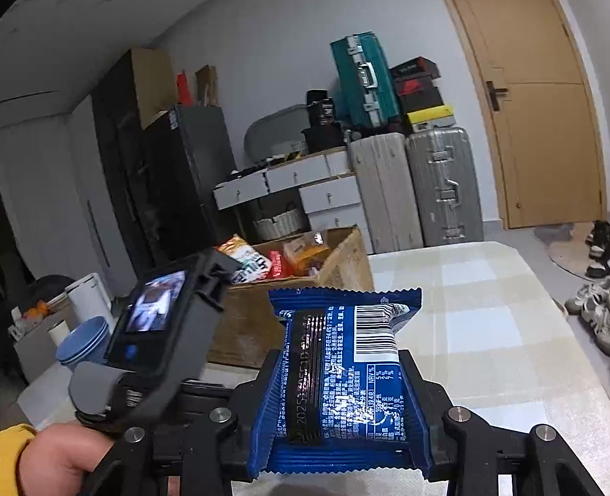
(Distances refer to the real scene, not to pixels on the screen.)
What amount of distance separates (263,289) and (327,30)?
246.5 centimetres

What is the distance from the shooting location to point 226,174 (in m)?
2.53

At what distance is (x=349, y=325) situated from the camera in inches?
4.70

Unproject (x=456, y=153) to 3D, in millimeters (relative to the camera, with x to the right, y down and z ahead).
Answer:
(846, -571, 1508)

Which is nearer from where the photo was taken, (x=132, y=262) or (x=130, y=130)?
(x=130, y=130)

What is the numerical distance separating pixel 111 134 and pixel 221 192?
5.767 ft

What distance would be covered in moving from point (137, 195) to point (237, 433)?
122.88 inches

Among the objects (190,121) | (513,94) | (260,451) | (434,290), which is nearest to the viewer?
(260,451)

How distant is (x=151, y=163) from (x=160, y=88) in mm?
890

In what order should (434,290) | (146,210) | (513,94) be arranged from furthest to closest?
(146,210)
(513,94)
(434,290)

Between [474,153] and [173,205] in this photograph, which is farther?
[173,205]

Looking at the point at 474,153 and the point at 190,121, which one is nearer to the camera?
the point at 474,153

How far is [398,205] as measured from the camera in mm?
1767

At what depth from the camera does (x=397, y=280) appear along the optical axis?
468 mm

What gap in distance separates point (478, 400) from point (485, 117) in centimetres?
221.8

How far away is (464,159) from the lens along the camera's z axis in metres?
1.50

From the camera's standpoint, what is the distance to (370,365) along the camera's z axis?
4.00 inches

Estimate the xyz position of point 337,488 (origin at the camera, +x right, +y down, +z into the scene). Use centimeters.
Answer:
(1.9, 16.8, 16.1)

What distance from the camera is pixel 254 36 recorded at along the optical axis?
2.18m

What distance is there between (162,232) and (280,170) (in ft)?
4.57

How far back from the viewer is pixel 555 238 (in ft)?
4.91

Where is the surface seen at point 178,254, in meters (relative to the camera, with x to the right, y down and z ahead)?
(-1.173, 0.030, 2.605)

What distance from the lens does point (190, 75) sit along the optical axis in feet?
8.33
